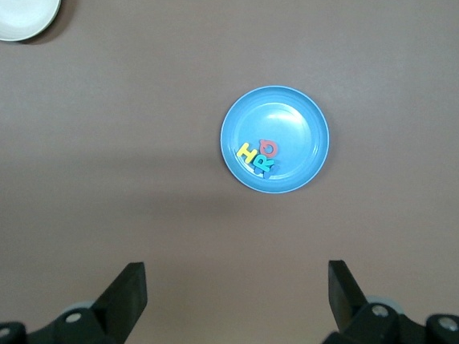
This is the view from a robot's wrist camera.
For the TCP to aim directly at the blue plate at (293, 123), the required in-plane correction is 7.9cm right and 6.5cm up.
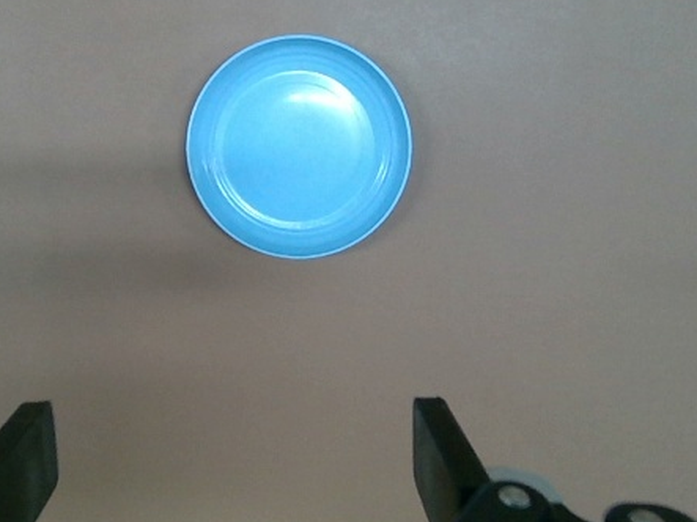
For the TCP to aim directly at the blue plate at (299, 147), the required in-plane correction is 3.6cm right and 5.0cm up.
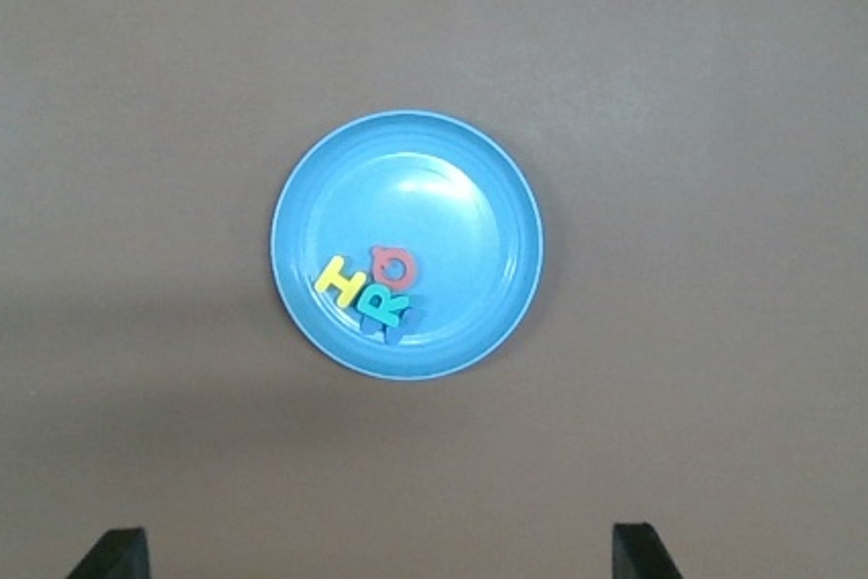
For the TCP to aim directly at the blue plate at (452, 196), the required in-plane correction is 2.7cm right and 5.1cm up.
